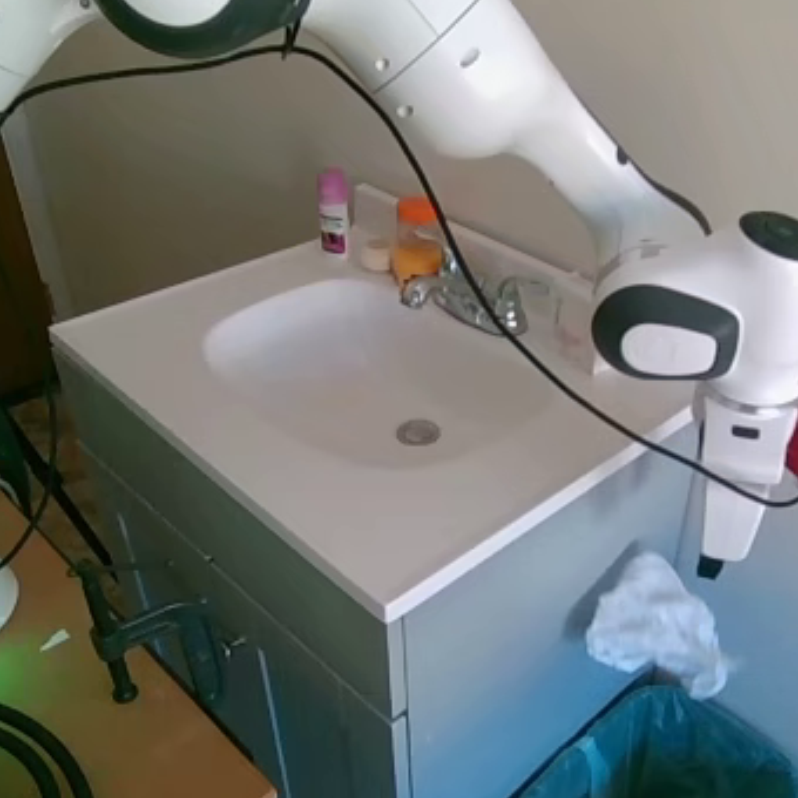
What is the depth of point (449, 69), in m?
0.542
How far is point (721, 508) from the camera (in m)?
0.711
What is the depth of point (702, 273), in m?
0.651
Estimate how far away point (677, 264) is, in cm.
65.9
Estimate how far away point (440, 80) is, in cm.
54.6
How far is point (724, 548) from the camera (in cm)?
73.1
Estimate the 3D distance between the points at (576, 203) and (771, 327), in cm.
18.6
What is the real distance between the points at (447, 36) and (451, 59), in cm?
1.7
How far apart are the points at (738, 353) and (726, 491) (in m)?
0.110
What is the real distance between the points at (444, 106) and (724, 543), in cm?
39.4
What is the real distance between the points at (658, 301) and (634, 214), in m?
0.115
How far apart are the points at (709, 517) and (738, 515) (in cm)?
2.2
